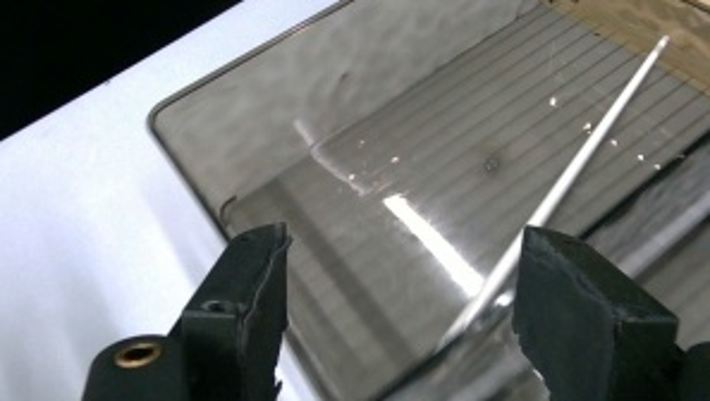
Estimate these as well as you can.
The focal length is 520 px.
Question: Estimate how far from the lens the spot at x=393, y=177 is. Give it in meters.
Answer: ~0.274 meters

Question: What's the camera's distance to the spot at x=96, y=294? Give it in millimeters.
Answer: ~269 millimeters

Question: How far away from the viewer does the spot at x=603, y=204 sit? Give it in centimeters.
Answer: ~24.4 centimeters

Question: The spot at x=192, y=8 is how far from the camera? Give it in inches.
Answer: ~22.0 inches

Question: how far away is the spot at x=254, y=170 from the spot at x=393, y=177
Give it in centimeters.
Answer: ~7.4 centimeters

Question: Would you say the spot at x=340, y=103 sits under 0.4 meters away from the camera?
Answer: Yes

